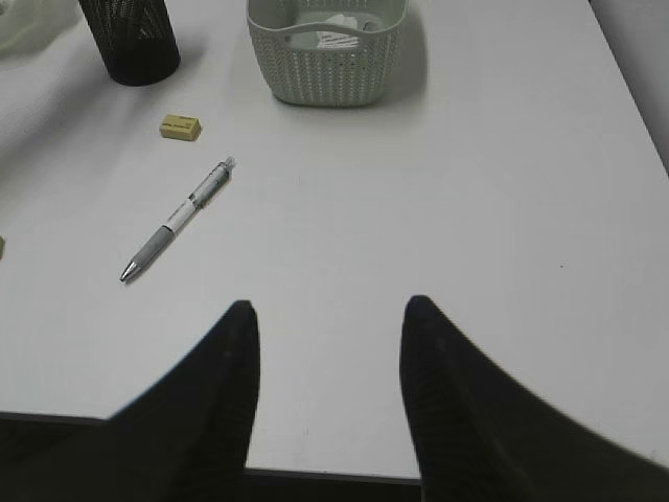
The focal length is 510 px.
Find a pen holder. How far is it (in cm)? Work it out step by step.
Location: (133, 33)
Edge pixels: (98, 46), (171, 26)
Apparent size = √((171 - 98)² + (46 - 26)²) = 76 px
True size ≈ 7.4 cm
Depth = focal length · true size / apparent size = 510 · 7.4 / 76 = 49.7 cm
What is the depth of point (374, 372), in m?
0.349
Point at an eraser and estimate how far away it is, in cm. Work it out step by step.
Location: (175, 128)
Edge pixels: (161, 125), (199, 130)
Apparent size = √((199 - 161)² + (130 - 125)²) = 38 px
True size ≈ 3.6 cm
Depth = focal length · true size / apparent size = 510 · 3.6 / 38 = 48.3 cm
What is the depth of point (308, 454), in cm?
31.8
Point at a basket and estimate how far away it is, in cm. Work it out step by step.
Location: (307, 73)
Edge pixels: (255, 53), (398, 53)
Apparent size = 398 - 255 = 143 px
True size ≈ 13.3 cm
Depth = focal length · true size / apparent size = 510 · 13.3 / 143 = 47.4 cm
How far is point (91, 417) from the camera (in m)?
0.336
